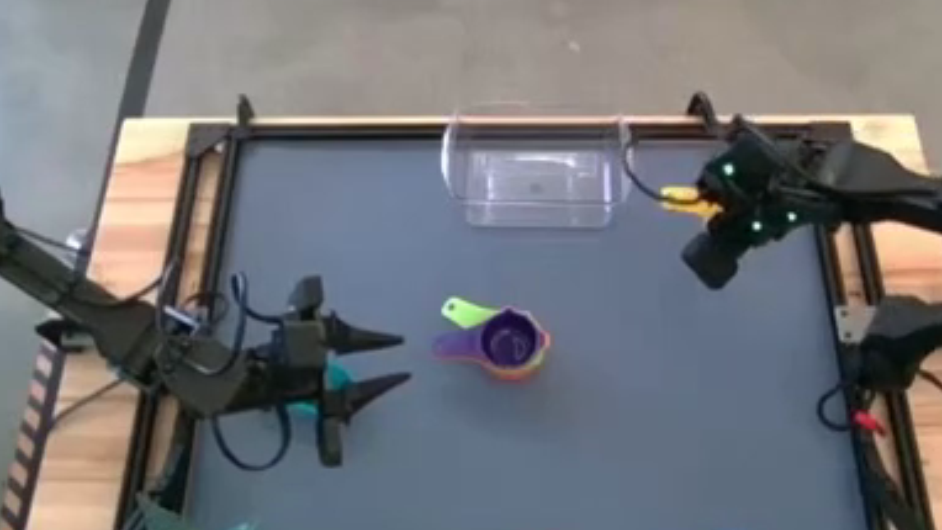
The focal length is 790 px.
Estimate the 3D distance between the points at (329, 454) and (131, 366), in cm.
19.7
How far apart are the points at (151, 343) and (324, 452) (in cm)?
18.9
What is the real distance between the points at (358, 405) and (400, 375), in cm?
5.1
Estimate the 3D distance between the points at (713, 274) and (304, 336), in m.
0.46
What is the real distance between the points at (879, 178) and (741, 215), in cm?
17.6
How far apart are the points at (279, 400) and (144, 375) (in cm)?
12.3
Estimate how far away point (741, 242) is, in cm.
92.1
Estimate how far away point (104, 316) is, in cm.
72.2
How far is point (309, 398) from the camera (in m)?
0.75
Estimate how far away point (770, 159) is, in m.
0.80
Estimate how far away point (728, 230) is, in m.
0.93
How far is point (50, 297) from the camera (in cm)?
71.2
